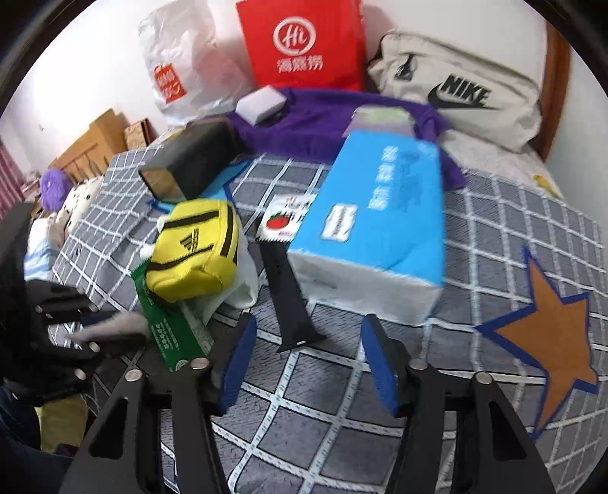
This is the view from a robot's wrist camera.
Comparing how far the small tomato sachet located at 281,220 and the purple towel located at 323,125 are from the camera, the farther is the purple towel.
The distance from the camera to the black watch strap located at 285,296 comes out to seventeen centimetres.
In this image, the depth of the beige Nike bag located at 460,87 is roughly twenty-five centimetres.
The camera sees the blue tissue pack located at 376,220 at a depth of thirteen centimetres.
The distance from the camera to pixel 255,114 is thirty-three centimetres.
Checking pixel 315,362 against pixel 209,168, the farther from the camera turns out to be pixel 209,168.
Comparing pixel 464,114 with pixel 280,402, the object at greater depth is pixel 464,114.
